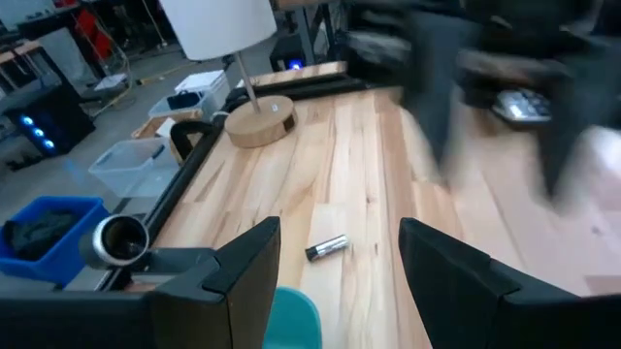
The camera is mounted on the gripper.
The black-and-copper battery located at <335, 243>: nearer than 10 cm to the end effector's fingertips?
no
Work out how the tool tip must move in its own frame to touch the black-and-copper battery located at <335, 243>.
right 1.4 cm, then down 13.8 cm, then forward 21.7 cm
